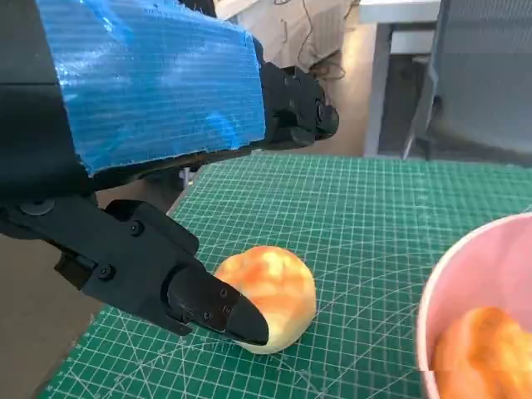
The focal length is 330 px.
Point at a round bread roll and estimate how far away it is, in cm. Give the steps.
Position in the image: (274, 278)
Edges: (254, 247), (287, 346)
Apparent size = √((287 - 254)² + (346 - 247)²) = 104 px
Actual size ≈ 7.0 cm
Distance from the camera = focal length · actual size / apparent size = 330 · 7.0 / 104 = 22.2 cm
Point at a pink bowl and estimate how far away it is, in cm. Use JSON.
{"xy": [485, 270], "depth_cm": 17.9}
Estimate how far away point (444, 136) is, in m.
0.970
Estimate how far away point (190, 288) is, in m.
0.093
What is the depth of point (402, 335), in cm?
22.6
